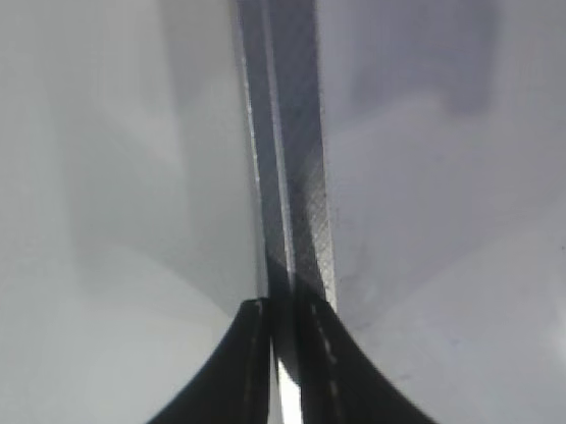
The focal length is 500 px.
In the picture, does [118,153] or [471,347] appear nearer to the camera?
[118,153]

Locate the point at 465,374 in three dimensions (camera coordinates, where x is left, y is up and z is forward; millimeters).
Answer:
(-53, -47, 147)

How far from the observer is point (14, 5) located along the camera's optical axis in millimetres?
105

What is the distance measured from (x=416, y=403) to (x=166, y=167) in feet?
0.322

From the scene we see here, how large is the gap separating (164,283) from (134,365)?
2.5 centimetres

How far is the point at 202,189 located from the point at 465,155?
6.7 centimetres

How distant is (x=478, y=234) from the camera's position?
0.442 ft

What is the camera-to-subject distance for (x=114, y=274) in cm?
12.6

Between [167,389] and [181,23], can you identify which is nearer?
[181,23]

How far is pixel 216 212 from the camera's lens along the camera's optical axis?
12.5cm

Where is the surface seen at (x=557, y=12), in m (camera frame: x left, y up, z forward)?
(-0.066, 0.048, 0.122)

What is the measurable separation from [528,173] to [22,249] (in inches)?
5.04

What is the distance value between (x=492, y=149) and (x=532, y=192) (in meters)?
0.017

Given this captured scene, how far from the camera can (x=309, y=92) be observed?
0.386ft

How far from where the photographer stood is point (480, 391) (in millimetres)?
150

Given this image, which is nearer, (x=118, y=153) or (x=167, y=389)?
(x=118, y=153)

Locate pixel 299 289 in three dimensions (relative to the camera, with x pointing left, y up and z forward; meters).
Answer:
(-0.004, -0.020, 0.132)

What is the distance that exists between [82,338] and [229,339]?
0.055 m

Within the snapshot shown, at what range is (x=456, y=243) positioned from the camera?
13.4cm

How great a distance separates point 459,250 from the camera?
0.135 metres

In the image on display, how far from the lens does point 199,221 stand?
0.125 meters
